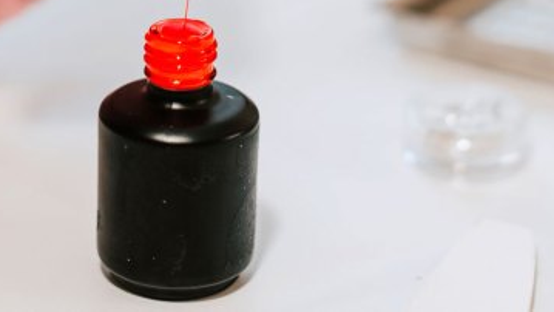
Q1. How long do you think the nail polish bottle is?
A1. 45 mm

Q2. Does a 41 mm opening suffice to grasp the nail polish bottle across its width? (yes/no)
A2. yes

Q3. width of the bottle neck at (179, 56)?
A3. 13 mm

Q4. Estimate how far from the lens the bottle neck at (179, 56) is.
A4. 279 mm

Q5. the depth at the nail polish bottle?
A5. 276 mm

